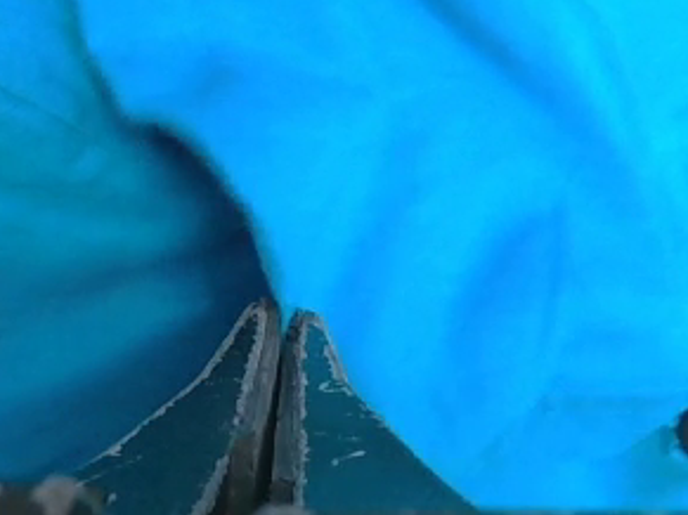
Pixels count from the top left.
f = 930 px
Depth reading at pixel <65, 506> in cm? 3.8 cm
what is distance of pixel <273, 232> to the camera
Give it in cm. 17.6 cm
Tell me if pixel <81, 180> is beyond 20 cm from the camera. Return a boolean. false
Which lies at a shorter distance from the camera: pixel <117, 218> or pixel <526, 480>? pixel <117, 218>
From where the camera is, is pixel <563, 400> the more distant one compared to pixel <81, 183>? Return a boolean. true
